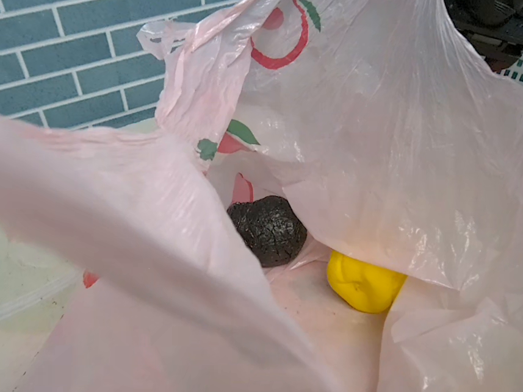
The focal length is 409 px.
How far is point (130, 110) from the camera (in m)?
0.689
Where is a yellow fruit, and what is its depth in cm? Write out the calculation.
Position in the image: (364, 284)
Endpoints: (327, 274), (395, 297)
Size in pixels = √((395 - 327)² + (297 - 274)²) = 72 px
True size ≈ 5.3 cm
Depth = focal length × true size / size in pixels = 409 × 5.3 / 72 = 30.1 cm
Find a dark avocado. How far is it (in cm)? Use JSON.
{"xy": [266, 230], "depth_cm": 34.2}
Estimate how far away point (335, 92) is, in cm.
26.5
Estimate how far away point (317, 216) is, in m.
0.300
